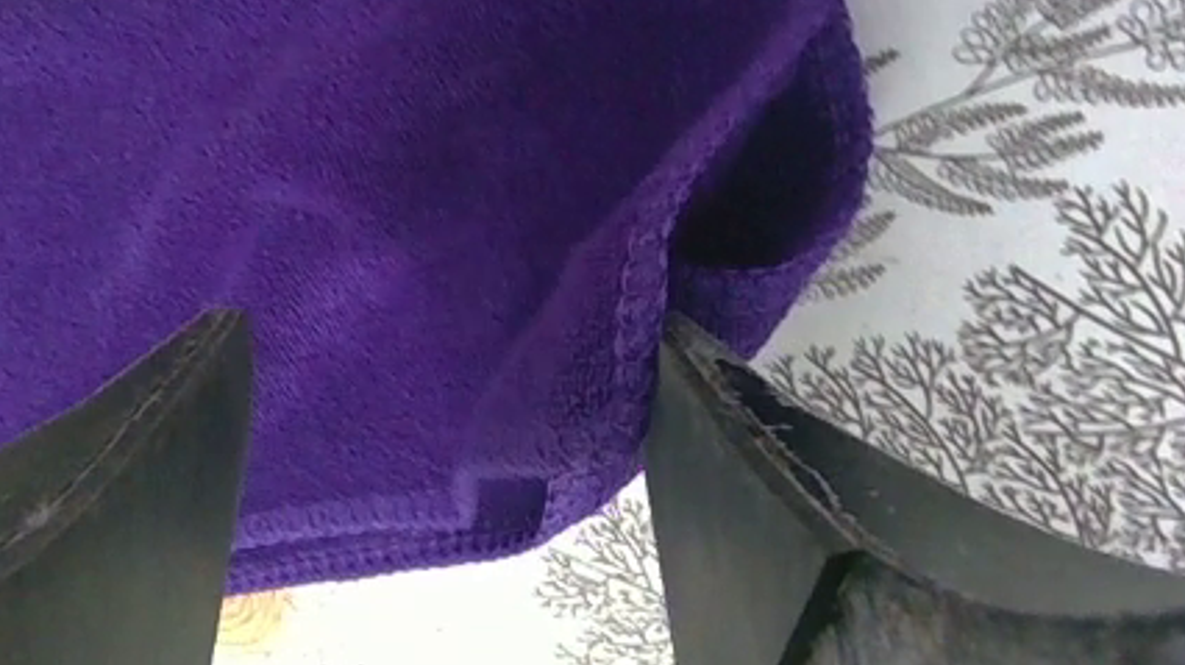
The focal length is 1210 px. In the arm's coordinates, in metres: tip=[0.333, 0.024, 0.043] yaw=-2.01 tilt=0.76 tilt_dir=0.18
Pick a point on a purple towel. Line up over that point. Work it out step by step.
Purple towel: at (360, 51)
Where the gripper would land: (557, 247)
Gap right in the image ≈ -0.032 m
Gap up in the image ≈ 0.027 m
Image right, in the arm's axes = (cos(yaw), sin(yaw)) = (cos(-2.01), sin(-2.01)) = (-0.425, -0.905)
Image up, in the arm's axes = (-sin(yaw), cos(yaw)) = (0.905, -0.425)
Move = gap right × image right + gap up × image up = -0.032 × (-0.425, -0.905) + 0.027 × (0.905, -0.425) = (0.038, 0.017) m
Goal = tip + move = (0.333, 0.024) + (0.038, 0.017) = (0.371, 0.041) m
Distance to move = √(0.038² + 0.017²) = 0.042 m
Lined up to begin with (within 0.02 m)? 0.042 ≥ 0.02, so no
